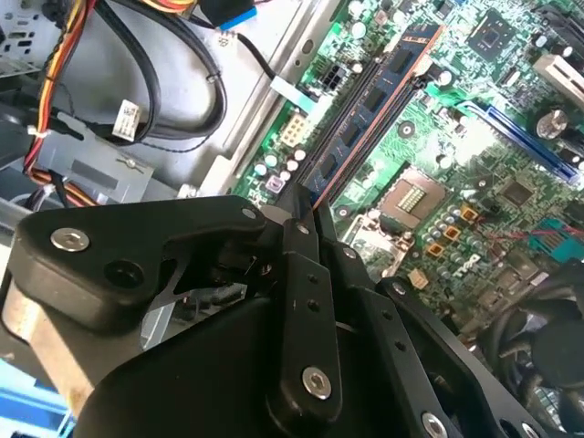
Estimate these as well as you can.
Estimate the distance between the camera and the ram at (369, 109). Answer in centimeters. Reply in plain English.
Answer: Its depth is about 14.8 centimetres.
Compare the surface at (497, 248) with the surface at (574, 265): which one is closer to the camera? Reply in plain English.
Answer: Should be the surface at (574, 265).
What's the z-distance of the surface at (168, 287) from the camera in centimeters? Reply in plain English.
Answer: The surface at (168, 287) sits about 9.1 centimetres away.
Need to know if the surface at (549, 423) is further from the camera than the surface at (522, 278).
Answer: No.
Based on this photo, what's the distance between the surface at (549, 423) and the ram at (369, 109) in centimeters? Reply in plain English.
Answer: About 21.2 centimetres apart.
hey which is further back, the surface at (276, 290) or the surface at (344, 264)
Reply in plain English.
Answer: The surface at (344, 264) sits farther back.
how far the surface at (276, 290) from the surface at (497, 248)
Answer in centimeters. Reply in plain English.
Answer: They're about 26.6 centimetres apart.
